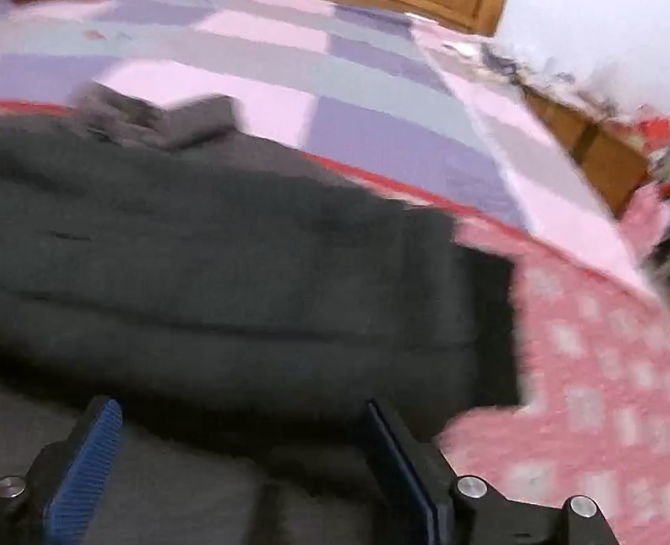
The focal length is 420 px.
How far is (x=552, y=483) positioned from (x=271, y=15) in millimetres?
1184

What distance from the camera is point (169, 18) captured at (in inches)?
30.97

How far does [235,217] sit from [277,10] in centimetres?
118.0

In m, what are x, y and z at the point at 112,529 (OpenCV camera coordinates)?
(-0.077, 0.095, 0.117)

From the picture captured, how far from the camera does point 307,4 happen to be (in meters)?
1.241

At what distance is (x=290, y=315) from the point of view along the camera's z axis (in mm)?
158

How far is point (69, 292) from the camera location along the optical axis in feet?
0.471

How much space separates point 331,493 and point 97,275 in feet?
0.445

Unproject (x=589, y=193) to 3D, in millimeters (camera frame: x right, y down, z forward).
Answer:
(527, -161, 733)

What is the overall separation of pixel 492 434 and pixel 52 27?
1.031 m

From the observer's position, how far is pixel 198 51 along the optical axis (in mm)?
629

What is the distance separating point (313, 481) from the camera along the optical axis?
0.159 metres

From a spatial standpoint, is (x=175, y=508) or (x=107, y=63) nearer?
(x=175, y=508)

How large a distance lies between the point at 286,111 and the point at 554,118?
1362 mm

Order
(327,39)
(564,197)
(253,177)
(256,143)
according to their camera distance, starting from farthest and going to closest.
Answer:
(327,39) → (564,197) → (256,143) → (253,177)

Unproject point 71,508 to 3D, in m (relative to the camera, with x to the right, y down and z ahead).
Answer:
(-0.047, 0.045, 0.058)

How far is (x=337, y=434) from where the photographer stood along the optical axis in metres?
0.149

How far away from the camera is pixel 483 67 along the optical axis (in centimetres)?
126.7

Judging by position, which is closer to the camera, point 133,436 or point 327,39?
point 133,436

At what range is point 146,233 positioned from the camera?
17.9 cm

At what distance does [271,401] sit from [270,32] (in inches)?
35.74

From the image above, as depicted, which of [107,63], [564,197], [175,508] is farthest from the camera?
[564,197]
